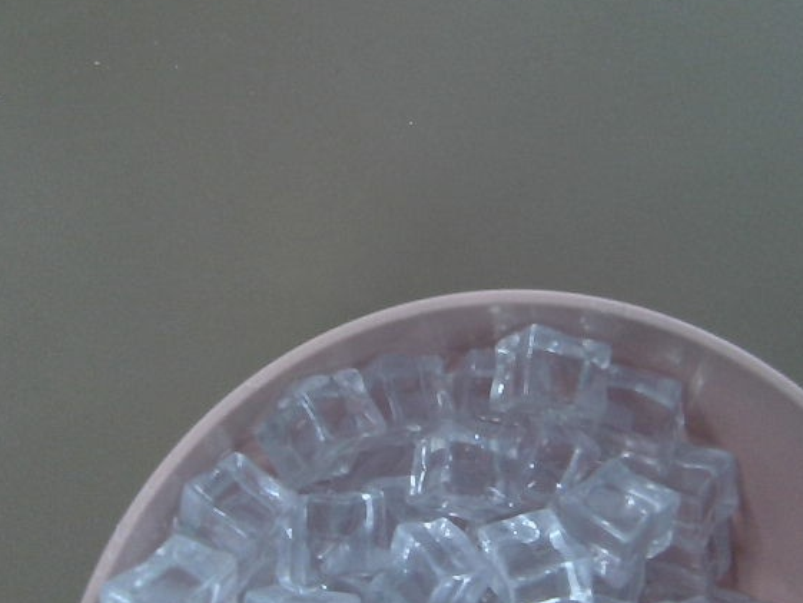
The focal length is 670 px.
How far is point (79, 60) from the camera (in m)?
0.28
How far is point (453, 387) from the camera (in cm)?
18.0
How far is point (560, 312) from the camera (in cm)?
18.2
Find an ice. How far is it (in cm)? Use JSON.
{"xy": [163, 600], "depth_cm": 15.2}
